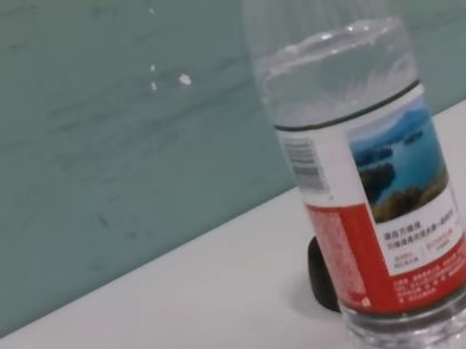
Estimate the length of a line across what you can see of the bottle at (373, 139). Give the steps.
Physical size: about 6.0 cm
Endpoints: (288, 164), (432, 123)
Apparent size = sqrt((432 - 288)^2 + (164 - 123)^2) = 150 px
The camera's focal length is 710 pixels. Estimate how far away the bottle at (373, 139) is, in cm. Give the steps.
Distance from the camera = focal length * physical size / apparent size = 710 * 6.0 / 150 = 28.4 cm
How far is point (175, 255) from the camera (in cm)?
57.1
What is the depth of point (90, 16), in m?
0.529
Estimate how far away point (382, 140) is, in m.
0.277
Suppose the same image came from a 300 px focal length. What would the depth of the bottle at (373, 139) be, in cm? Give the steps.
Distance from the camera = focal length * physical size / apparent size = 300 * 6.0 / 150 = 12.0 cm
